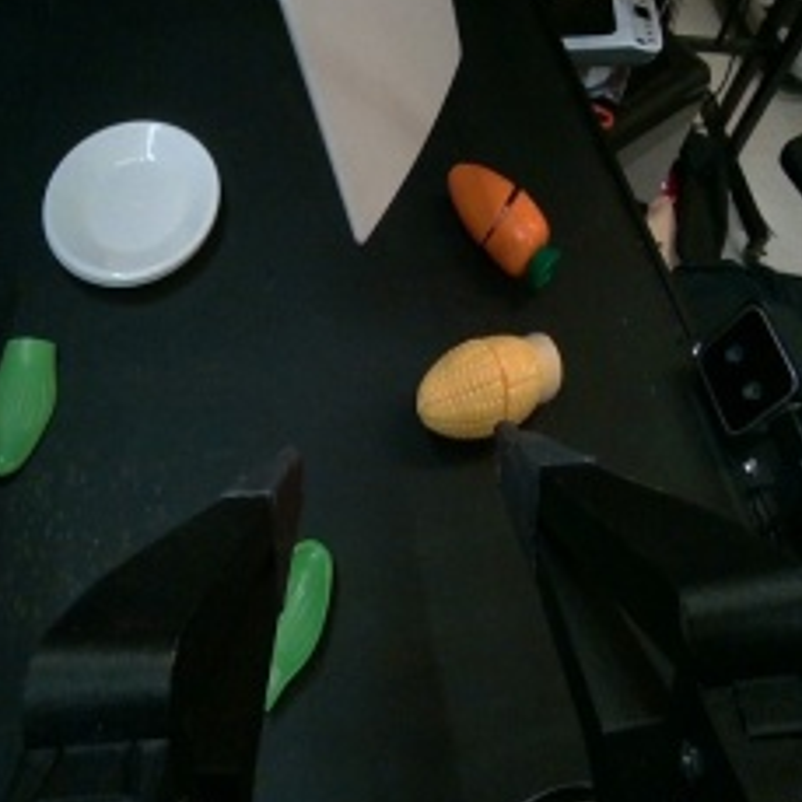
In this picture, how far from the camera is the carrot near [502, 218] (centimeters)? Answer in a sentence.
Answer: From the lens, the carrot near [502, 218] is about 33.5 centimeters away.
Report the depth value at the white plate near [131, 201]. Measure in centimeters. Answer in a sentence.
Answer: From where the picture was taken, the white plate near [131, 201] is about 33.9 centimeters away.
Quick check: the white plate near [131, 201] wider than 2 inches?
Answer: yes
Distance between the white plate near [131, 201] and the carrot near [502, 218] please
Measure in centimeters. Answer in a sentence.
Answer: As the crow flies, the white plate near [131, 201] to the carrot near [502, 218] is 22.9 centimeters.
